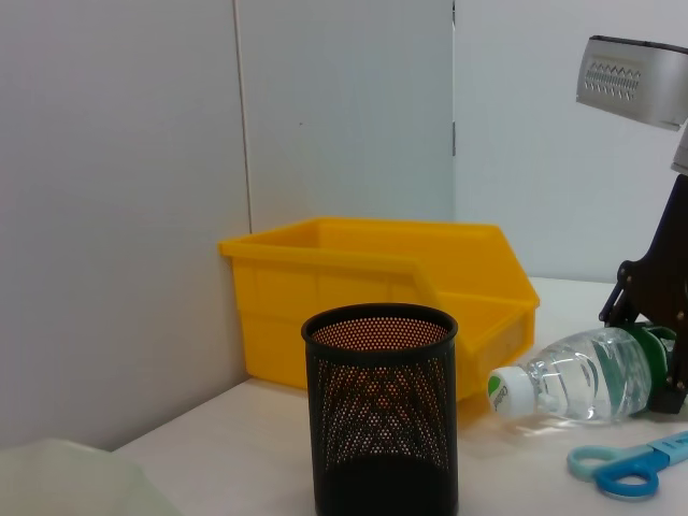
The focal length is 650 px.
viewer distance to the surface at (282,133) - 22.8 in
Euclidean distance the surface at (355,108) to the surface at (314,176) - 3.9 in
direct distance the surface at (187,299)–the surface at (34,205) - 5.5 in
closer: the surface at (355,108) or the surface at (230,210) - the surface at (230,210)
